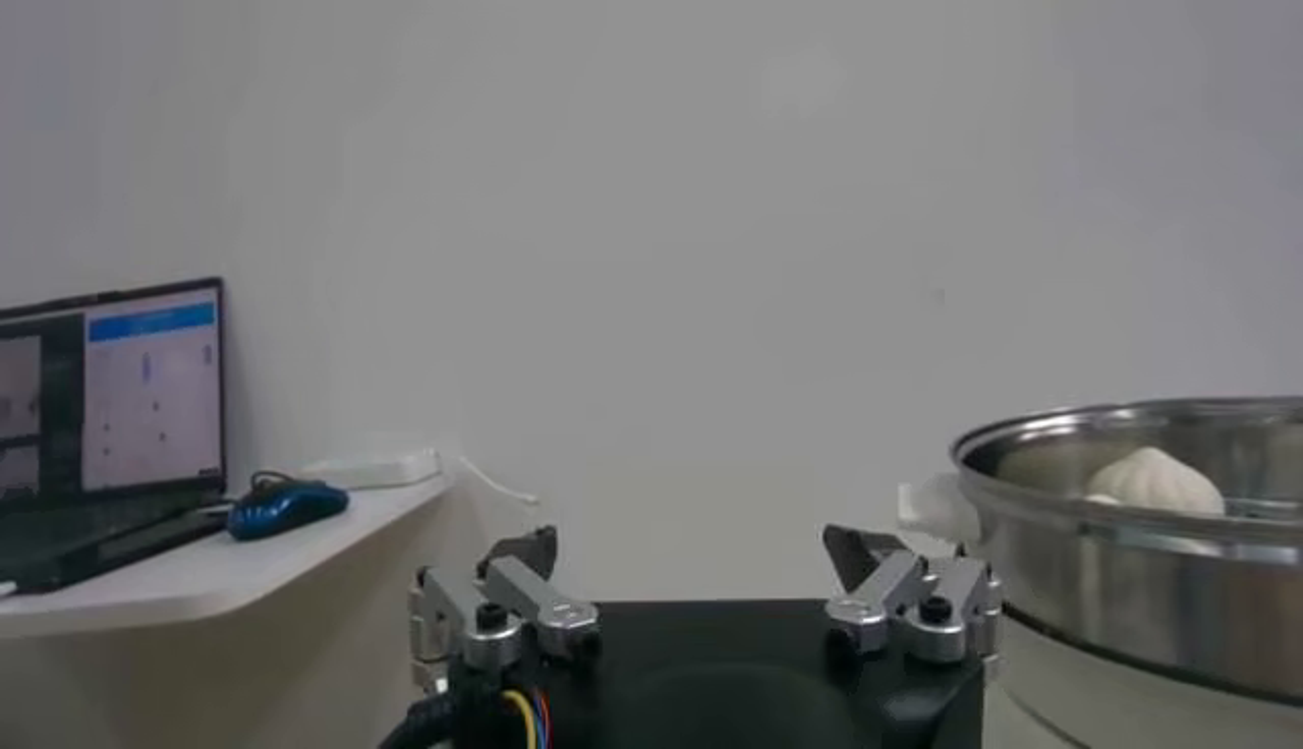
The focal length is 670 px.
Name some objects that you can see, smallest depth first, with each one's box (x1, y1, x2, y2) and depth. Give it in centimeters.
metal steamer pot: [951, 397, 1303, 704], 26.4 cm
white steamed bun: [1087, 448, 1224, 515], 43.0 cm
blue computer mouse: [228, 476, 348, 541], 53.5 cm
white power strip: [299, 448, 444, 491], 68.3 cm
black laptop: [0, 279, 226, 592], 76.9 cm

